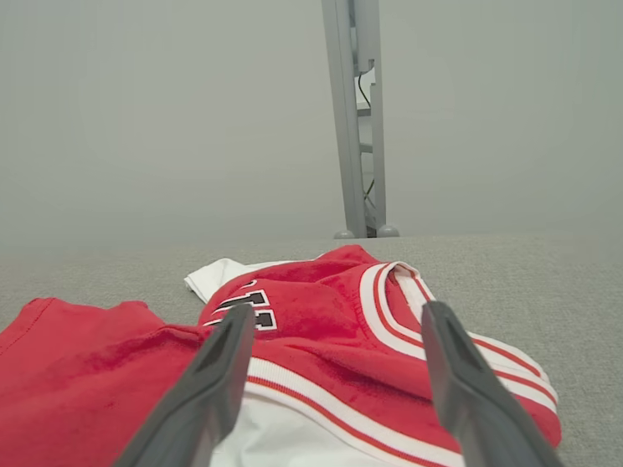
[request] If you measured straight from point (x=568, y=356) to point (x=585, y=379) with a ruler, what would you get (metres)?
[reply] The distance is about 0.017 m.
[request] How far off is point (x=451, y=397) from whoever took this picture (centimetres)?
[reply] The depth is 7.7 cm.
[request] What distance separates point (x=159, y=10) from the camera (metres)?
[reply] Close to 0.606 m.
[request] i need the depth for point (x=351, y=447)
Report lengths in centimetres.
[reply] It's roughly 17.3 cm from the lens.
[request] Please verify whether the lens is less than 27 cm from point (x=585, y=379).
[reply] yes
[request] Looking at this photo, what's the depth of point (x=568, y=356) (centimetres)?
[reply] Roughly 21.8 cm from the viewpoint.
